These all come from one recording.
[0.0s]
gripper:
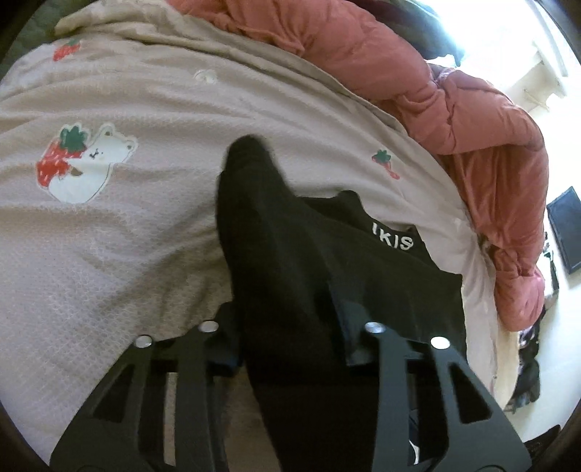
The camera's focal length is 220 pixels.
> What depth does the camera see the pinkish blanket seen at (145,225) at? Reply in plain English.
From the viewpoint of this photo, the pinkish blanket seen at (145,225) is 13.2 centimetres away.
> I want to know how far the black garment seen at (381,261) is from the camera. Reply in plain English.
The distance from the camera to the black garment seen at (381,261) is 21.7 centimetres.
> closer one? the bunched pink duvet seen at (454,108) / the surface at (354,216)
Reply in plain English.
Between the bunched pink duvet seen at (454,108) and the surface at (354,216), the one more in the foreground is the surface at (354,216).
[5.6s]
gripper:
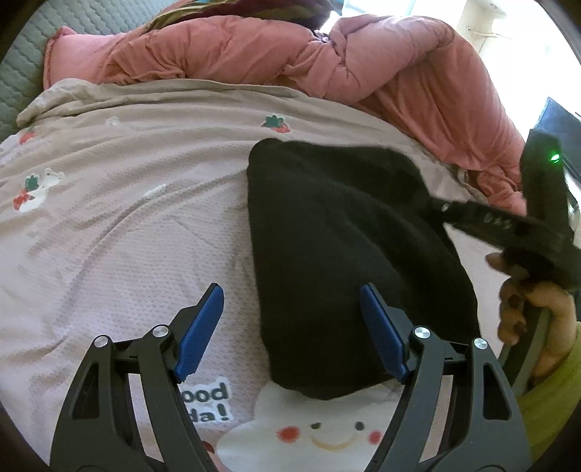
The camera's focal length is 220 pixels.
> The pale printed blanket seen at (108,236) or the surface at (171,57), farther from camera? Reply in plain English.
Comparing the surface at (171,57) and the pale printed blanket seen at (108,236), the more distant object is the surface at (171,57).
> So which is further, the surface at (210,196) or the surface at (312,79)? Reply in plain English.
Between the surface at (210,196) and the surface at (312,79), the one lying at greater depth is the surface at (312,79).
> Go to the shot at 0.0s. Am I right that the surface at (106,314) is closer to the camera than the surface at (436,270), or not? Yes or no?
yes
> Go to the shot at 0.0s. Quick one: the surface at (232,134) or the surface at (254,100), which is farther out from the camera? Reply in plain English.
Checking the surface at (254,100) against the surface at (232,134), the farther from the camera turns out to be the surface at (254,100).
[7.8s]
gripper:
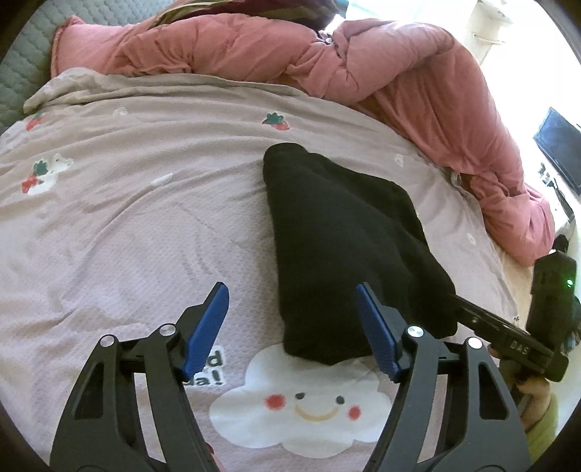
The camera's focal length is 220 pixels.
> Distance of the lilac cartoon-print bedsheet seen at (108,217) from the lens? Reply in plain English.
The range from the camera to the lilac cartoon-print bedsheet seen at (108,217) is 18.1 centimetres.
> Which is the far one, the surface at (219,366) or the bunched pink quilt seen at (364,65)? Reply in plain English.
Comparing how far the surface at (219,366) and the bunched pink quilt seen at (364,65) are from the camera, the farther is the bunched pink quilt seen at (364,65).
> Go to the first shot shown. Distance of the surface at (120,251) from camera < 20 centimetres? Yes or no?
yes
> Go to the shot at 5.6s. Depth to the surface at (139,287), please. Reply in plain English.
Relative to the camera, the surface at (139,287) sits at a depth of 14.7 centimetres.
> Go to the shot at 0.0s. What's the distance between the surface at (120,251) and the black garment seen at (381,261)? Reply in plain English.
Taking depth into account, the surface at (120,251) and the black garment seen at (381,261) are 23.0 centimetres apart.
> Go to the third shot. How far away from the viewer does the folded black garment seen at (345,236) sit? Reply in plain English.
The z-distance from the camera to the folded black garment seen at (345,236) is 17.8 centimetres.
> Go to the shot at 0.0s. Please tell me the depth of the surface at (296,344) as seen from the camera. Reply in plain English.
The surface at (296,344) lies at roughly 9.3 centimetres from the camera.
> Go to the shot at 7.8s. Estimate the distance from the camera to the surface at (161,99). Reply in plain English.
The camera is separated from the surface at (161,99) by 33.1 centimetres.
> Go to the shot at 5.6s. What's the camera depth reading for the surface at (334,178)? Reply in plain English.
The depth of the surface at (334,178) is 21.4 centimetres.
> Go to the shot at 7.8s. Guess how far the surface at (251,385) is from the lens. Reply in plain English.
The z-distance from the camera to the surface at (251,385) is 12.9 centimetres.
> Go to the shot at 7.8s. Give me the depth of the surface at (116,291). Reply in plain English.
The estimated depth of the surface at (116,291) from the camera is 14.2 centimetres.
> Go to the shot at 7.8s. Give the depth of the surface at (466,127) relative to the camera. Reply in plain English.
The z-distance from the camera to the surface at (466,127) is 36.4 centimetres.
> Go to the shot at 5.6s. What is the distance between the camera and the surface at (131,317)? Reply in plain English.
The depth of the surface at (131,317) is 12.9 centimetres.
